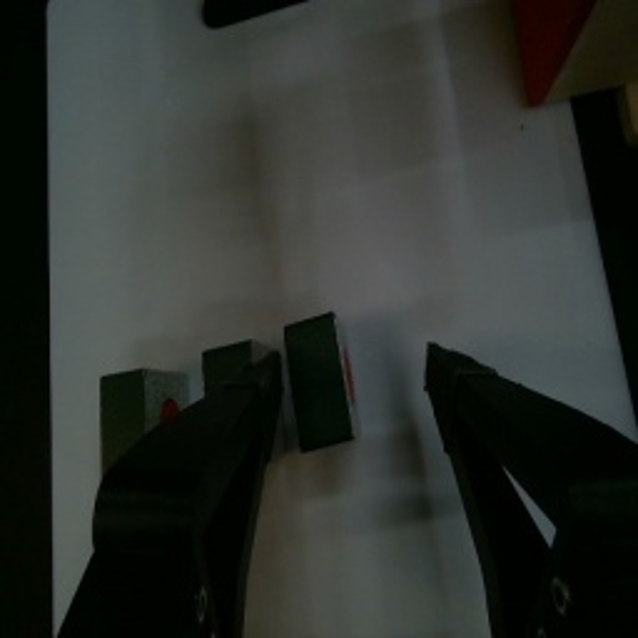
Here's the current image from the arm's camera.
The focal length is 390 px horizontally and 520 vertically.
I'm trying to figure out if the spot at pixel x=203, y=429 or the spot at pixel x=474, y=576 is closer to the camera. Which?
spot at pixel x=203, y=429

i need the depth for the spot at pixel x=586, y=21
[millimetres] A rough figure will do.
136

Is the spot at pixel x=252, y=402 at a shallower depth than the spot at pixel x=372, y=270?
Yep.

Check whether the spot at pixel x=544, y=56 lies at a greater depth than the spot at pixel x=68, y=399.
Nope.

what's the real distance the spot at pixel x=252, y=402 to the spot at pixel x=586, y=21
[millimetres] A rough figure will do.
151

